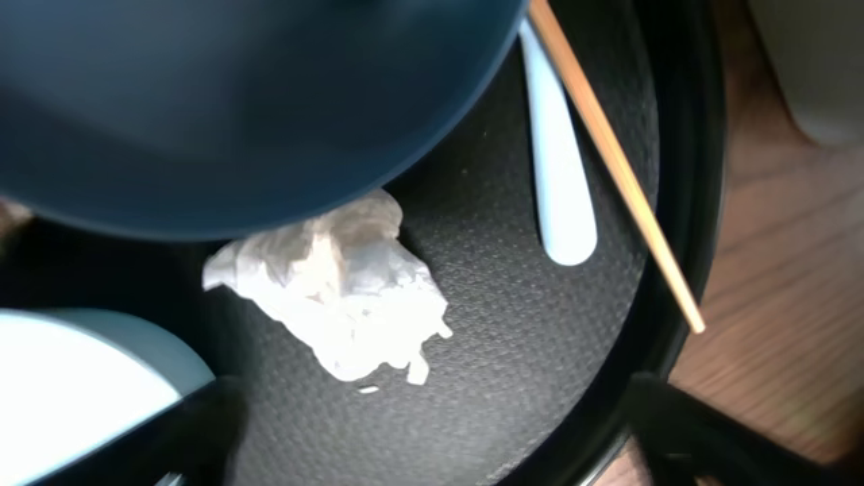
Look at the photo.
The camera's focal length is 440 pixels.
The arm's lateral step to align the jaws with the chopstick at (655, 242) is 3.3 in to the right.
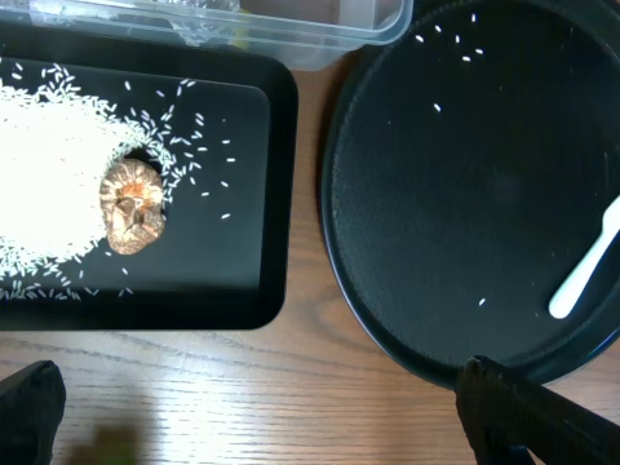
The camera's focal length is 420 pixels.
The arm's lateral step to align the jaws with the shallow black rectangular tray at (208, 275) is 1.6 in to the left.
